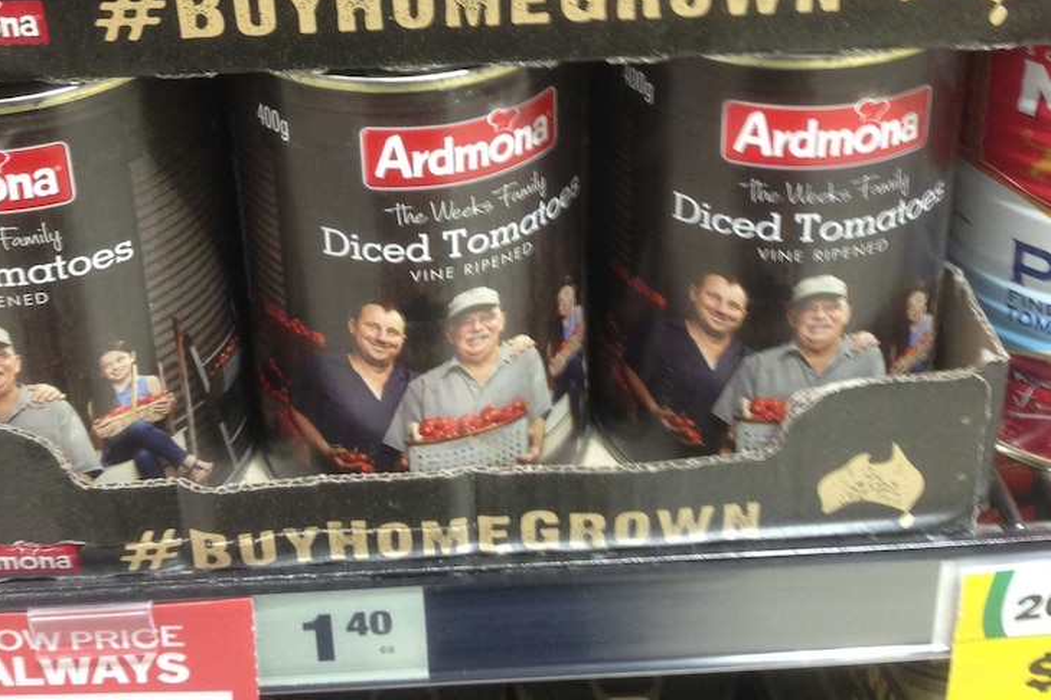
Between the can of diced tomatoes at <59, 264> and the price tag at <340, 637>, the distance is 102 millimeters.
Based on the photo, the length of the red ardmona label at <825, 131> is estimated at 43 millimeters.
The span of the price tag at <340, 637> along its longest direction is 37 millimeters.
